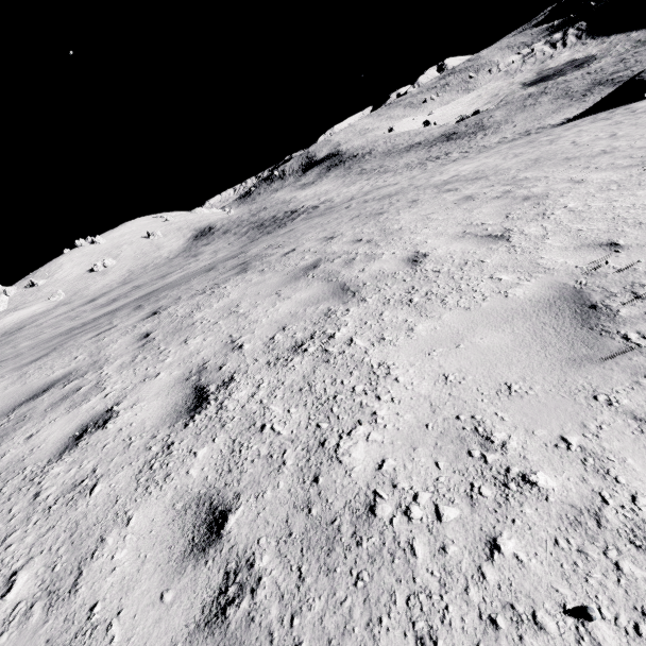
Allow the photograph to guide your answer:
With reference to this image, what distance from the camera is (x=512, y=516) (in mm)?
1355

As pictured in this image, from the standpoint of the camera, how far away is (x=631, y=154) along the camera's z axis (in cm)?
727

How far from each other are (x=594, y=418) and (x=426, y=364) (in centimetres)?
99

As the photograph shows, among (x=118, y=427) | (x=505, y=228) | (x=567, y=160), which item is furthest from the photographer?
(x=567, y=160)

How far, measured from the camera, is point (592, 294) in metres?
2.65

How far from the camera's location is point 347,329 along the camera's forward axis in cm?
331

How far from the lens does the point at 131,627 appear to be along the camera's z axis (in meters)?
1.42

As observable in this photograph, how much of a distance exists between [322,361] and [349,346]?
0.92 ft

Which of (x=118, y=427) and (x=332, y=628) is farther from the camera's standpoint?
(x=118, y=427)

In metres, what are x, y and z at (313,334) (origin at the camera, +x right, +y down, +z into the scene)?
(-0.09, 0.11, 3.45)

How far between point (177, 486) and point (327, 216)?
1543 centimetres

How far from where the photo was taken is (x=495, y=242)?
4371 mm

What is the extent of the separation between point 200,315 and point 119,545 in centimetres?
383

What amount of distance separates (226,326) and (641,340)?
399cm

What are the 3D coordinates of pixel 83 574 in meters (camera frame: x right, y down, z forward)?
(-1.21, 1.27, 1.72)

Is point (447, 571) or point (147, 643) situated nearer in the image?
point (447, 571)

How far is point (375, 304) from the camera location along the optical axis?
367 cm

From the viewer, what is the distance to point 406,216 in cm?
759

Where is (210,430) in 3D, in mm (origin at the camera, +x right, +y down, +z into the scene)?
(-821, 791, 2490)

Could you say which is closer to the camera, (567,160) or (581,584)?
(581,584)

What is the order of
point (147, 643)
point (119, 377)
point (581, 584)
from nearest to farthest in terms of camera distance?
point (581, 584) < point (147, 643) < point (119, 377)

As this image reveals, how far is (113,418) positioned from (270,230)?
46.2 m

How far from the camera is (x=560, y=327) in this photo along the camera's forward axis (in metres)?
2.39
